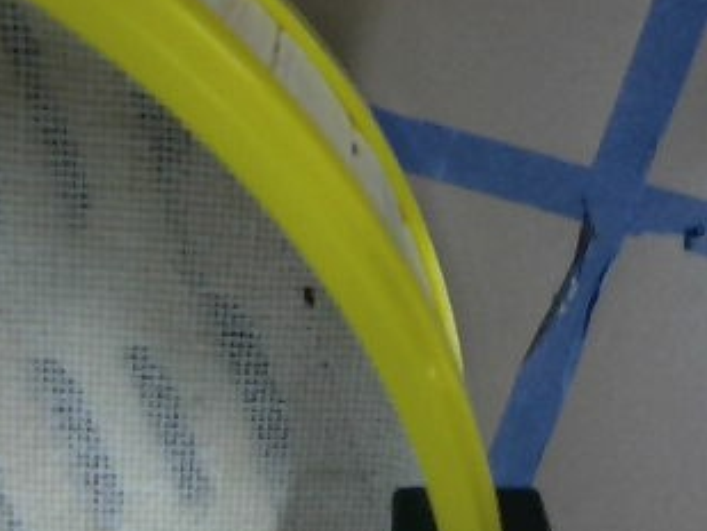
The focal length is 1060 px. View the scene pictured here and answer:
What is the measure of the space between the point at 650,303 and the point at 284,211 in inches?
4.00

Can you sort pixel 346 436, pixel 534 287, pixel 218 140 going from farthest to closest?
pixel 534 287 > pixel 346 436 > pixel 218 140

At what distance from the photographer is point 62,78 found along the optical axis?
0.495ft

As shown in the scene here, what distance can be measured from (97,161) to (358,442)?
0.193 feet

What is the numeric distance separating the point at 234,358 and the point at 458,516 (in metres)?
0.054

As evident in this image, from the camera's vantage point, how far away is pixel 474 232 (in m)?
0.187

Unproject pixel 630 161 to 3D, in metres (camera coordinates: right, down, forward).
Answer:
(0.048, -0.018, 0.180)

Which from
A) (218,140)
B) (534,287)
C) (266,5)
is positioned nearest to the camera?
(218,140)

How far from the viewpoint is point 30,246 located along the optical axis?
0.541 feet

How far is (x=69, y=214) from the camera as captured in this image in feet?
0.532

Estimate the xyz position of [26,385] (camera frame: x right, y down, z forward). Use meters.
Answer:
(-0.053, 0.019, 0.176)

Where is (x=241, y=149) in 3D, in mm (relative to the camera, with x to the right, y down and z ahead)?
(-11, -12, 108)

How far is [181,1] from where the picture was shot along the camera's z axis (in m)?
0.104

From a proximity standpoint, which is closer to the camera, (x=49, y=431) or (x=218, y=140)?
(x=218, y=140)

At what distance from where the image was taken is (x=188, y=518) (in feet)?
0.596

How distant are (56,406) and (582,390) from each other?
0.307 feet

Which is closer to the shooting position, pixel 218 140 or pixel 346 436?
pixel 218 140

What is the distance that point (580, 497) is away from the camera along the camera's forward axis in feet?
0.685

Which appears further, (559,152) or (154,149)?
(559,152)

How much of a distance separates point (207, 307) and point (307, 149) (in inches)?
2.43

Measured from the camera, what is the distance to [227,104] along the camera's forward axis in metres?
0.106

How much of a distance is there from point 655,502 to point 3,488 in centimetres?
12.0

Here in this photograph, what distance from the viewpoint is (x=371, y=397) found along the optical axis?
16.3cm
